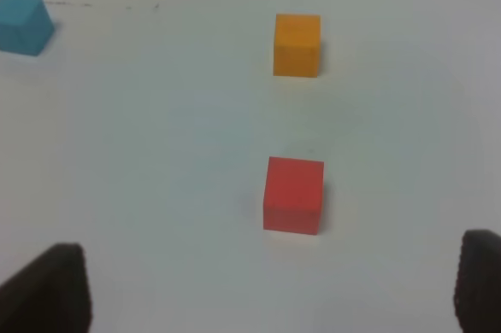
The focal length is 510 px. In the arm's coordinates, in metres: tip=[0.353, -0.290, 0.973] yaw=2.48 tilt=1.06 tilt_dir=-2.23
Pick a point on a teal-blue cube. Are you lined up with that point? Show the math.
Teal-blue cube: pixel (18, 23)
Where the gripper would land if lowered straight down: below the image
Gap right in the image ≈ -0.191 m
Gap up in the image ≈ 0.285 m
Image right, in the arm's axes = (cos(yaw), sin(yaw)) = (cos(2.48), sin(2.48)) = (-0.789, 0.614)
Image up, in the arm's axes = (-sin(yaw), cos(yaw)) = (-0.614, -0.789)
Move = gap right × image right + gap up × image up = -0.191 × (-0.789, 0.614) + 0.285 × (-0.614, -0.789) = (-0.024, -0.342) m
Goal = tip + move = (0.353, -0.290) + (-0.024, -0.342) = (0.329, -0.632) m
Length of the move = √((-0.024)² + (-0.342)²) = 0.343 m
Lined up (within 0.02 m)? 0.343 ≥ 0.02, so no
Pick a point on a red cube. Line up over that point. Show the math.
Red cube: pixel (293, 194)
Where the gripper would land if lowered straight down: below the image
Gap right in the image ≈ 0.026 m
Gap up in the image ≈ 0.124 m
Image right, in the arm's axes = (cos(yaw), sin(yaw)) = (cos(2.48), sin(2.48)) = (-0.789, 0.614)
Image up, in the arm's axes = (-sin(yaw), cos(yaw)) = (-0.614, -0.789)
Move = gap right × image right + gap up × image up = 0.026 × (-0.789, 0.614) + 0.124 × (-0.614, -0.789) = (-0.097, -0.082) m
Goal = tip + move = (0.353, -0.290) + (-0.097, -0.082) = (0.256, -0.372) m
Length of the move = √((-0.097)² + (-0.082)²) = 0.127 m
Lined up to begin with (within 0.02 m)? 0.127 ≥ 0.02, so no
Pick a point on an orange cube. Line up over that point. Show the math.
Orange cube: pixel (297, 47)
Where the gripper would land if lowered straight down: below the image
Gap right in the image ≈ 0.036 m
Gap up in the image ≈ 0.257 m
Image right, in the arm's axes = (cos(yaw), sin(yaw)) = (cos(2.48), sin(2.48)) = (-0.789, 0.614)
Image up, in the arm's axes = (-sin(yaw), cos(yaw)) = (-0.614, -0.789)
Move = gap right × image right + gap up × image up = 0.036 × (-0.789, 0.614) + 0.257 × (-0.614, -0.789) = (-0.186, -0.181) m
Goal = tip + move = (0.353, -0.290) + (-0.186, -0.181) = (0.167, -0.471) m
Length of the move = √((-0.186)² + (-0.181)²) = 0.260 m
Lined up to begin with (within 0.02 m)? 0.260 ≥ 0.02, so no
